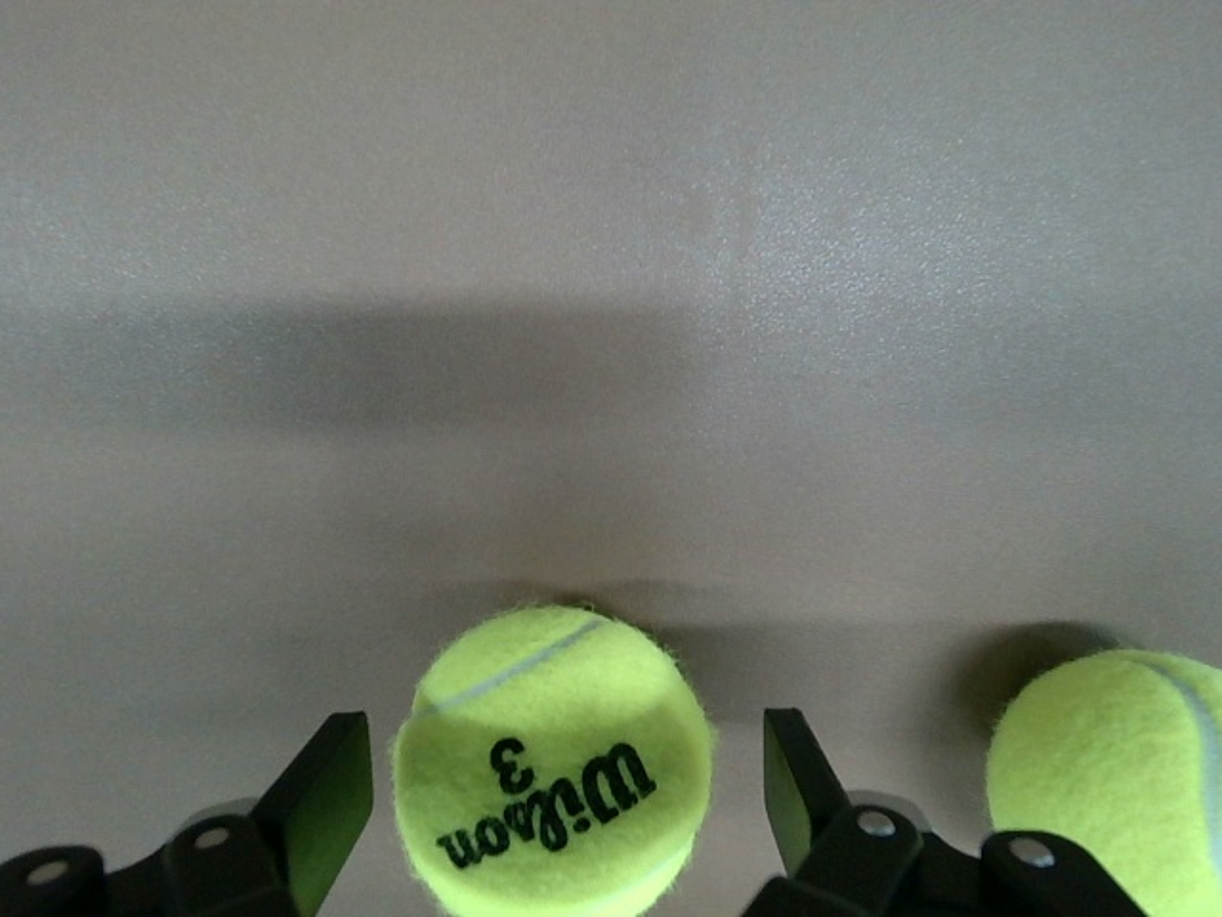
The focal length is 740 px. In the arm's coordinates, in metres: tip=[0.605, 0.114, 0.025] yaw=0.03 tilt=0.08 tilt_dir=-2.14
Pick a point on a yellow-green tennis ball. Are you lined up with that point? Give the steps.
Yellow-green tennis ball: at (552, 761)
Going straight down, the gripper lands at: (567, 730)
Error right in the image ≈ 0.000 m
Error up in the image ≈ 0.008 m (measured parallel to the ground, though from here the point appears below the landing spot)
Image right, in the arm's axes = (cos(yaw), sin(yaw)) = (cos(0.03), sin(0.03)) = (1.000, 0.030)
Image up, in the arm's axes = (-sin(yaw), cos(yaw)) = (-0.030, 1.000)
Move = error right × image right + error up × image up = 0.000 × (1.000, 0.030) + 0.008 × (-0.030, 1.000) = (0.000, 0.008) m
New position = tip + move = (0.605, 0.114) + (0.000, 0.008) = (0.605, 0.122) m
Length of the move = √(0.000² + 0.008²) = 0.008 m
Lined up (within 0.02 m)? 0.008 < 0.02, so yes
